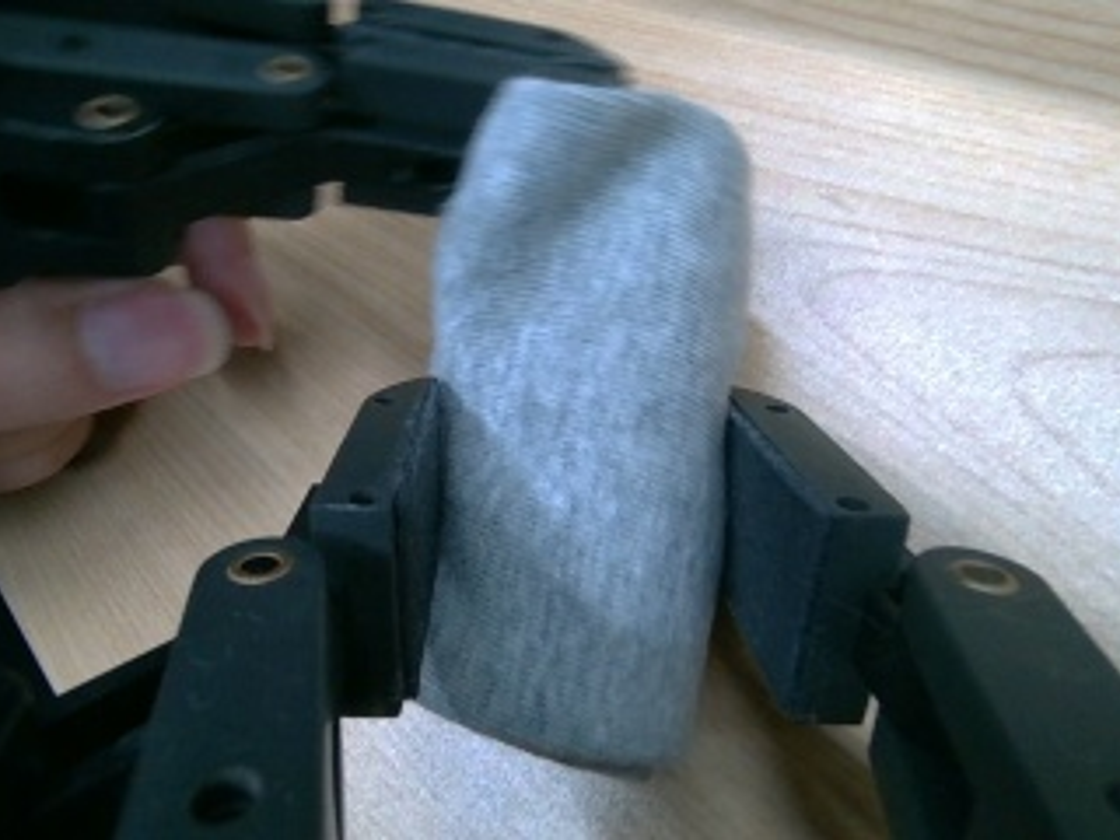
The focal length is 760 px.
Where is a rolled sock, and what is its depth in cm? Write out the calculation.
Position in the image: (582, 435)
Endpoints: (559, 758), (604, 87)
Apparent span = √((604 - 559)² + (758 - 87)²) = 673 px
Actual span ≈ 7.4 cm
Depth = focal length × actual span / apparent span = 760 × 7.4 / 673 = 8.4 cm
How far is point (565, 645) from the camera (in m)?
0.079
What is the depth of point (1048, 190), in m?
0.109
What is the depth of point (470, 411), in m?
0.088
